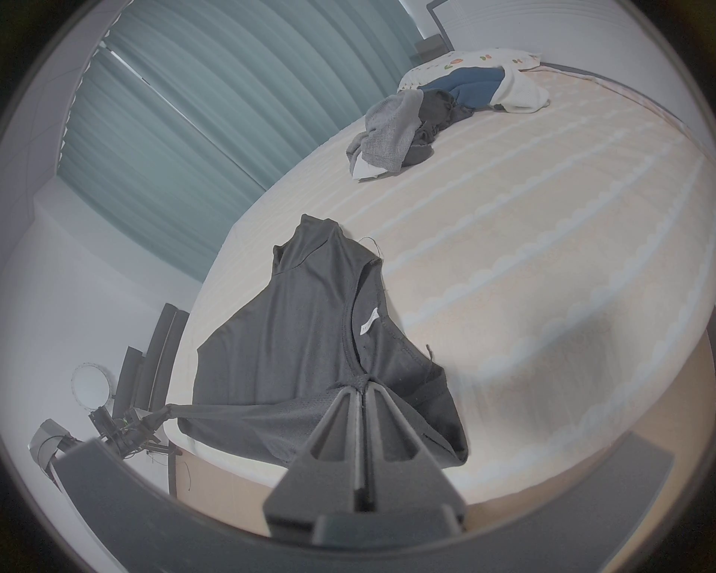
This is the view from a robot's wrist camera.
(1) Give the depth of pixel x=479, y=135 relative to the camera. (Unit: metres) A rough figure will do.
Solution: 0.27
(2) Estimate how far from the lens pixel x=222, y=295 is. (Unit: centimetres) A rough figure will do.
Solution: 63
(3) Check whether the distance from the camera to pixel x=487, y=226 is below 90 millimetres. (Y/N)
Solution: N.
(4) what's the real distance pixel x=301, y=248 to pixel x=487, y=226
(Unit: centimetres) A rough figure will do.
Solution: 33
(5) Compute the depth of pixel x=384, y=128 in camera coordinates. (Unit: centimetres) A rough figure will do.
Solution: 29
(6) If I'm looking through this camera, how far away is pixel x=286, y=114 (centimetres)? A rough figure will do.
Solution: 106
